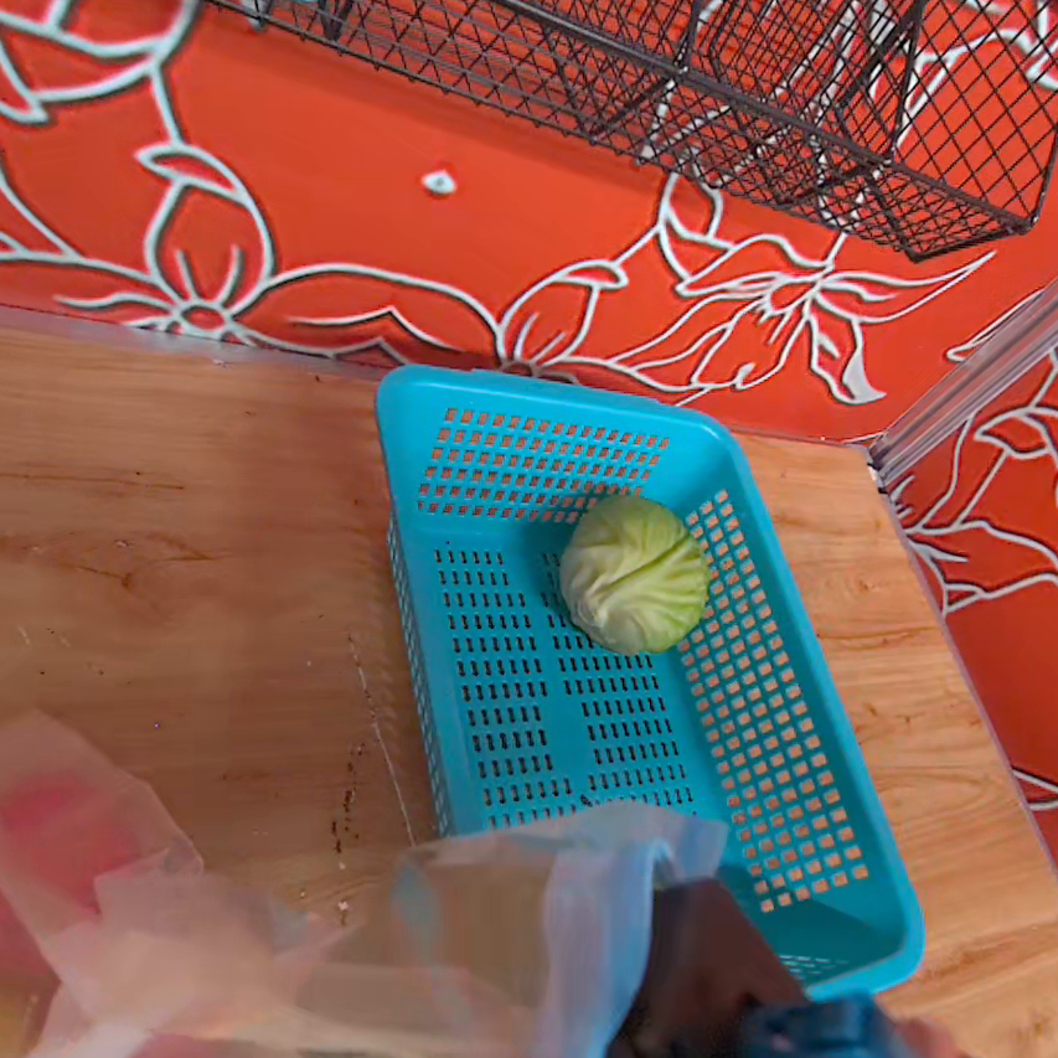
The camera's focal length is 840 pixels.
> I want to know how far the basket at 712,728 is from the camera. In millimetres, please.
It's about 568 mm away.
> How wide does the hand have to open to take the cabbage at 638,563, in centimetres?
Around 9.5 cm across.
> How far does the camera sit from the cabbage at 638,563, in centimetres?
Roughly 51.9 cm.
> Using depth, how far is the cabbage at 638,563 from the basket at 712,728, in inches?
Looks like 5.0 in.
